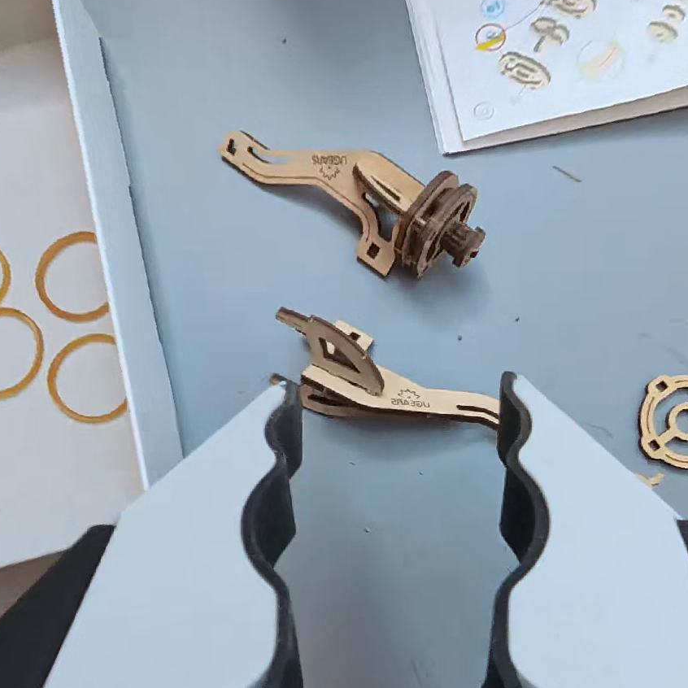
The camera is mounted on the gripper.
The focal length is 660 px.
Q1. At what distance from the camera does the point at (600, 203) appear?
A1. Approximately 21.4 cm.

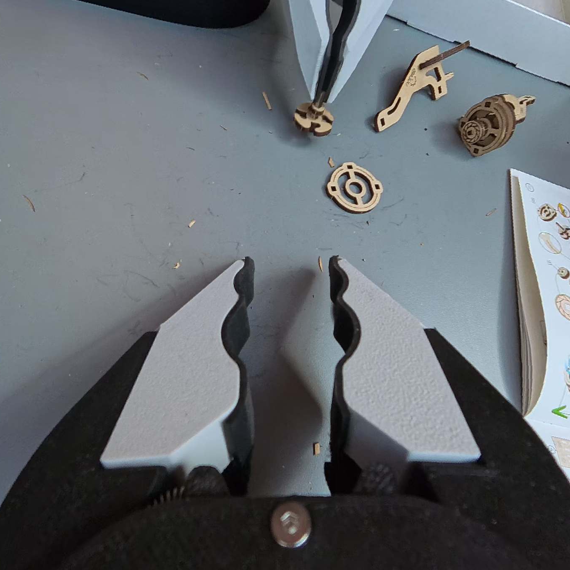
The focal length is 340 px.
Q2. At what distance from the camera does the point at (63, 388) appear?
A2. Approximately 12.7 cm.

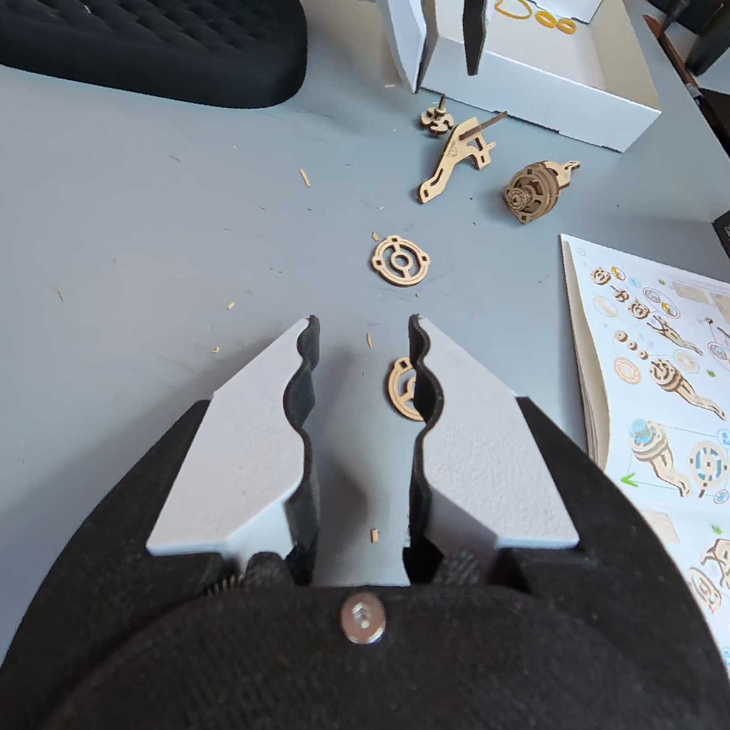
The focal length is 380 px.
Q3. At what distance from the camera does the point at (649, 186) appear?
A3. Approximately 28.0 cm.

